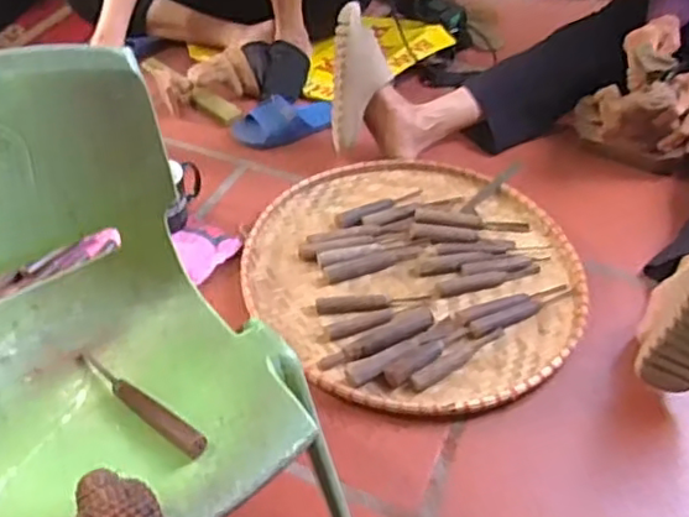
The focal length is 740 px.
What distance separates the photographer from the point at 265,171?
125.0cm

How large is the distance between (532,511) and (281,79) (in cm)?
94.9

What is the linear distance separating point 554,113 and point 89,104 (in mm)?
928

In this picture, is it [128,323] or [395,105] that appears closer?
[128,323]

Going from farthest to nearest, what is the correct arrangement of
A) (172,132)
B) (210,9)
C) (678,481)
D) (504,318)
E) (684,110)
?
(210,9) > (172,132) > (684,110) > (504,318) > (678,481)

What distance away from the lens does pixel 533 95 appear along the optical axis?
1.319 meters

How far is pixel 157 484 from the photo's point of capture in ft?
1.908

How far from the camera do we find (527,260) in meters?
1.110

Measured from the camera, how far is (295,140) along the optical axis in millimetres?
1309

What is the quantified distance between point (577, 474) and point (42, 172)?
26.40 inches

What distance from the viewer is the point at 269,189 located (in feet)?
3.970

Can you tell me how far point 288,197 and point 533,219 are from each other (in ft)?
1.282

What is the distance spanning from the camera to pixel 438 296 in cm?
106.7

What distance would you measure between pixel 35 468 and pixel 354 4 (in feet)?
2.671

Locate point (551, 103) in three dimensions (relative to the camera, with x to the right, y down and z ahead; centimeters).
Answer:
(36.9, -27.8, 131.8)

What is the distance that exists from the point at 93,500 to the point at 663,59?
3.252 feet

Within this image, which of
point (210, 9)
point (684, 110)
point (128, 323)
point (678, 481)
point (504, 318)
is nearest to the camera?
point (128, 323)

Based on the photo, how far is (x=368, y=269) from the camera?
1094mm

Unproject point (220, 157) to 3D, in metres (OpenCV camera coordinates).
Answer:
(-0.212, -0.173, 1.262)

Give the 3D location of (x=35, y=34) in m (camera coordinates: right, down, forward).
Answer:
(-0.638, -0.463, 1.521)

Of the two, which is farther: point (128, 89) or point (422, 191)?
point (422, 191)

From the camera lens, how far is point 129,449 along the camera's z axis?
61.3cm

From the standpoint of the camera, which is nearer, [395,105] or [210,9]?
[395,105]
